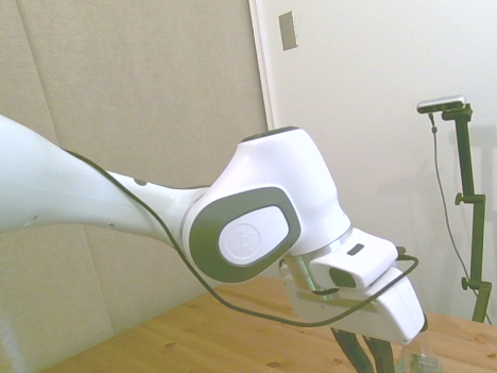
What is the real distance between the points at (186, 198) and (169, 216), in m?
0.028
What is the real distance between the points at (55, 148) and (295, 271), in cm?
26.3
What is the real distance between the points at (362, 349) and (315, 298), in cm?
9.7
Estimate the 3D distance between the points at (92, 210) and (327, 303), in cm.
28.0
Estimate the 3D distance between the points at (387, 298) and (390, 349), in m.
0.118
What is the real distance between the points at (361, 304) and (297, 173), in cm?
16.0
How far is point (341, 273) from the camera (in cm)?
42.8
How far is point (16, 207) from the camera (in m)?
0.339
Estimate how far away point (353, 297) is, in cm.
46.6
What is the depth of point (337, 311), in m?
0.501
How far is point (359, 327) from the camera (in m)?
0.483
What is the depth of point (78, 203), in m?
0.423
